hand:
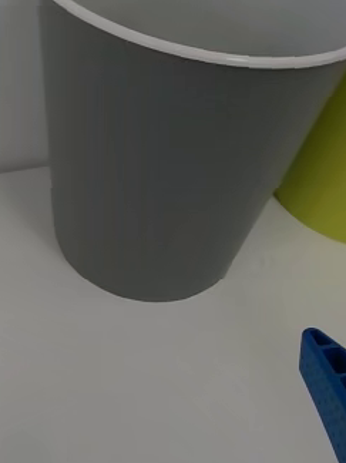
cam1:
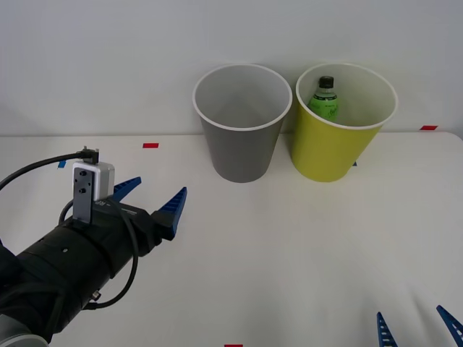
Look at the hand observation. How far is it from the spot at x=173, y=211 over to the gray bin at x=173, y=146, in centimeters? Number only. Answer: 5.9
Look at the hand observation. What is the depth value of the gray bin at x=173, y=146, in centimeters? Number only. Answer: 30.7
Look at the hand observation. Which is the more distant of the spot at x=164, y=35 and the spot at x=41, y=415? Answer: spot at x=164, y=35
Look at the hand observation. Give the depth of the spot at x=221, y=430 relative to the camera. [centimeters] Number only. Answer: 37.5
